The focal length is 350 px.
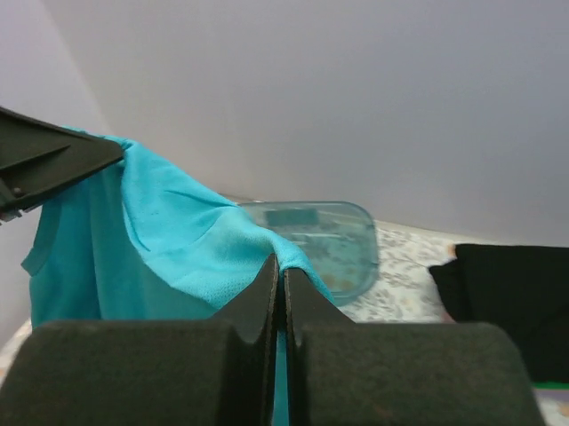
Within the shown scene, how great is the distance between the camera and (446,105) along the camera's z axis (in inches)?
23.76

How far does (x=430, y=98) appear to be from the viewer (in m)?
0.604

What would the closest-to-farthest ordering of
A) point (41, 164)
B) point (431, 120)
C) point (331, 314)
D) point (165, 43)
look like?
1. point (331, 314)
2. point (41, 164)
3. point (431, 120)
4. point (165, 43)

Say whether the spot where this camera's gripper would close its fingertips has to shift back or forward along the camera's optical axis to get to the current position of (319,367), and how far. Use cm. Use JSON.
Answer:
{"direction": "back", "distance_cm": 11.7}

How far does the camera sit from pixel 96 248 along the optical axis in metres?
0.262

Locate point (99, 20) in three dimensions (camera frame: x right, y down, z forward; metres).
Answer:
(-0.386, -0.408, 0.717)

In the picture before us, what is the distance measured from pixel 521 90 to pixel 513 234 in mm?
339

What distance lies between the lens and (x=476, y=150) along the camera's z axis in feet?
2.112

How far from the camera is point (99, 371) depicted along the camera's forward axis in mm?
31

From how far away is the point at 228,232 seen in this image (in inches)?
6.75

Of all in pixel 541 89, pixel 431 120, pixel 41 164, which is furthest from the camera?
pixel 431 120

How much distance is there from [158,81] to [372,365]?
0.866m

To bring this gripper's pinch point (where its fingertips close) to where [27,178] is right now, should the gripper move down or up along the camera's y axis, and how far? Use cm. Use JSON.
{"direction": "up", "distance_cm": 4.3}

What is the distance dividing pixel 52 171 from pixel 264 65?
0.527m

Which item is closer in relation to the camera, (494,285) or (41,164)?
(41,164)

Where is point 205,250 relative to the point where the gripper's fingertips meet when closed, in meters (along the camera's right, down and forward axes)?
(-0.039, -0.002, 0.030)

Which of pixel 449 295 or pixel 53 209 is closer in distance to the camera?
pixel 53 209

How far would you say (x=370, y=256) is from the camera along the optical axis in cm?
77.4

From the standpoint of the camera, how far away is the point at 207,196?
0.677ft

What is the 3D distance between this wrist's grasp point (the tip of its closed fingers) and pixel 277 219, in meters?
0.683

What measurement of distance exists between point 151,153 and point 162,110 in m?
0.661

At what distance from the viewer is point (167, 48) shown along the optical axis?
71.3 cm

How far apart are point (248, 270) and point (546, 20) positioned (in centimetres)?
57.2

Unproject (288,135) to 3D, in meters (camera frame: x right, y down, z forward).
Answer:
(0.008, -0.180, 0.769)

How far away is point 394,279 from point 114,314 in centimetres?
59.1

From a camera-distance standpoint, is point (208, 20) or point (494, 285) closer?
point (494, 285)

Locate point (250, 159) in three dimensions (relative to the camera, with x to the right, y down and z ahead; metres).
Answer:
(-0.085, -0.142, 0.862)
